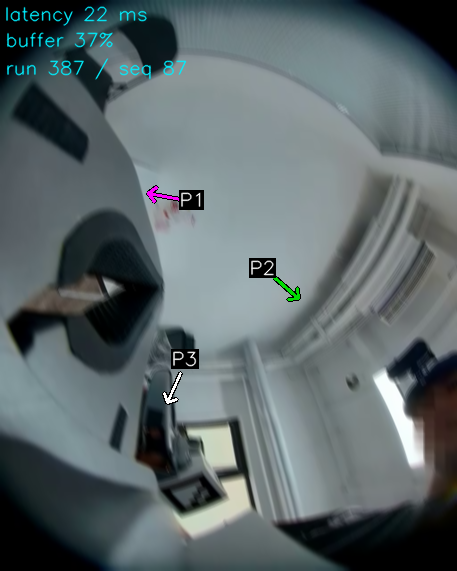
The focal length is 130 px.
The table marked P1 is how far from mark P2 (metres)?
2.12
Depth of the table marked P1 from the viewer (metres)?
0.68
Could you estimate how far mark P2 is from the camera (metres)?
1.88
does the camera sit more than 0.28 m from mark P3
No
